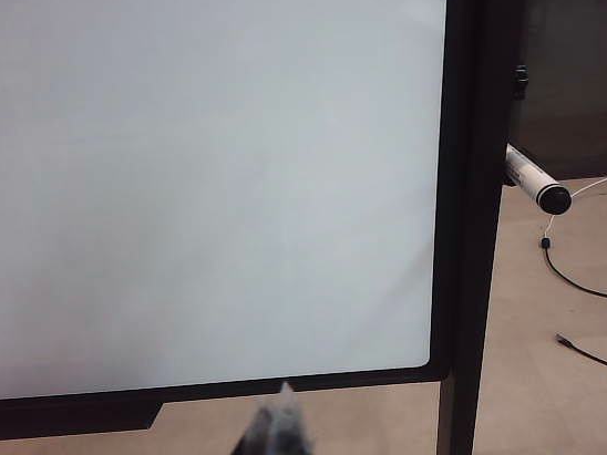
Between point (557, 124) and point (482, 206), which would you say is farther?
point (557, 124)

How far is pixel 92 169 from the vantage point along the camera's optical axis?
31.0 cm

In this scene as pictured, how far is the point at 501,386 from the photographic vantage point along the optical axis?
119.4 cm

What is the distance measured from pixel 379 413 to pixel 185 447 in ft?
1.512

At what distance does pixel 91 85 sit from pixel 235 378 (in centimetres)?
23.2

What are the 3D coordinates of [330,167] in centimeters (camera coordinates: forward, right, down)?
(30.7, 1.7, -3.7)

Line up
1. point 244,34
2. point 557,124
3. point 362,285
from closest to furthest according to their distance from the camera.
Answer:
point 244,34 < point 362,285 < point 557,124

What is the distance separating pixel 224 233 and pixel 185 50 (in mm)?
115

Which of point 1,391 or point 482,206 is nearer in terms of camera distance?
point 482,206

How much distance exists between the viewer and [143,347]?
1.247 feet

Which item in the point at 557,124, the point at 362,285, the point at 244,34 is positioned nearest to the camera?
the point at 244,34

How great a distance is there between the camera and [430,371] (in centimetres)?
39.0

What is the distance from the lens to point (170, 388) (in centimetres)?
39.8

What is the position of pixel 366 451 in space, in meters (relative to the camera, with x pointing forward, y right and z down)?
(1.098, 0.136, 0.486)

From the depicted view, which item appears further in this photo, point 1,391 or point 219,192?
point 1,391

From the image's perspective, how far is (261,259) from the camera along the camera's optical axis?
341 millimetres

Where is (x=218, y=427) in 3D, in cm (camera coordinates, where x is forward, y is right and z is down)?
(123.7, -20.5, 48.5)

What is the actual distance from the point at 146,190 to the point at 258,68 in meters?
0.105

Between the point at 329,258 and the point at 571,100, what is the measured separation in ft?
6.488

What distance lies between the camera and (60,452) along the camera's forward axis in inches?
48.16

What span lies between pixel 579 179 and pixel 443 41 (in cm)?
215.4

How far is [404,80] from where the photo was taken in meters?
0.281

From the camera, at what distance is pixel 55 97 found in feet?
0.948
